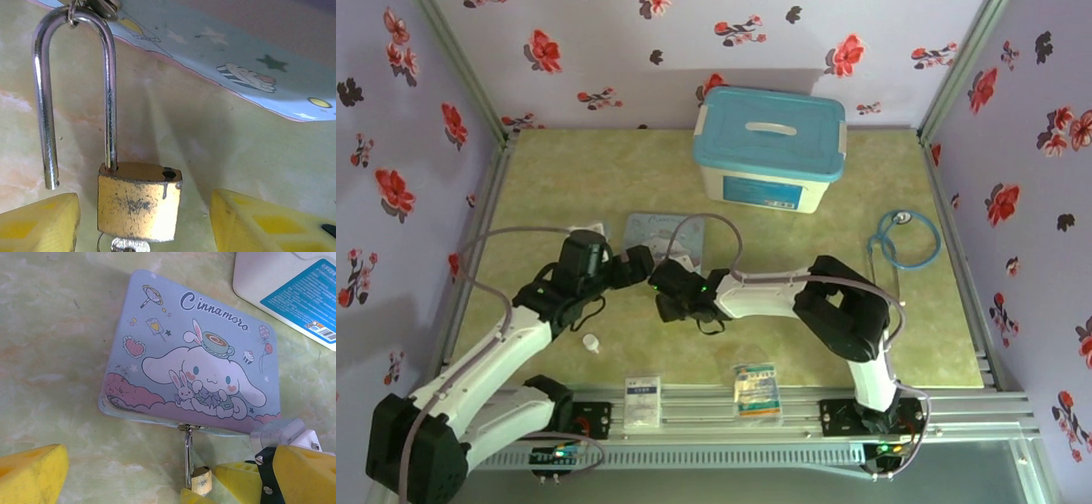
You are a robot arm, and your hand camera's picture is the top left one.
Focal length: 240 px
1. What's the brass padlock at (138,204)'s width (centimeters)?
2.9 centimeters
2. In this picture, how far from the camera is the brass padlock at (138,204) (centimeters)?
8.5 centimeters
